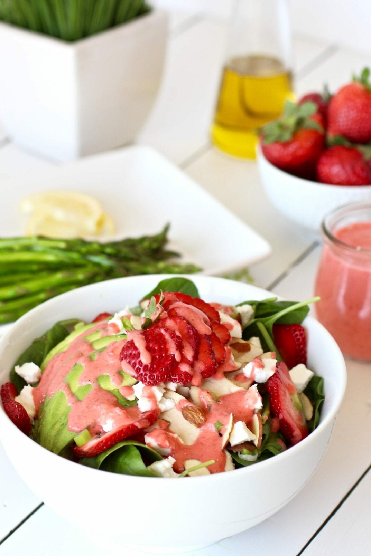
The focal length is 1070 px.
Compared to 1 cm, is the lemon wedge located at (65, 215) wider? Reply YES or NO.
YES
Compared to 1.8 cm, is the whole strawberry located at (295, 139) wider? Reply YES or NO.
YES
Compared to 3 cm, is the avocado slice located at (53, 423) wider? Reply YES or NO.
NO
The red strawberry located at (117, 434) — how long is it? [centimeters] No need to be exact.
4 cm
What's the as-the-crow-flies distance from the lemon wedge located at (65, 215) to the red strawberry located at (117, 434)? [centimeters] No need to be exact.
30 cm
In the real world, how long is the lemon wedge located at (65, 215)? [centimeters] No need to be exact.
6 cm
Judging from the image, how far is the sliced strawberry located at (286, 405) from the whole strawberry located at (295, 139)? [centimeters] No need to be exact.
25 cm
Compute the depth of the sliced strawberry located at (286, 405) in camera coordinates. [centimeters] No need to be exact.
49 cm
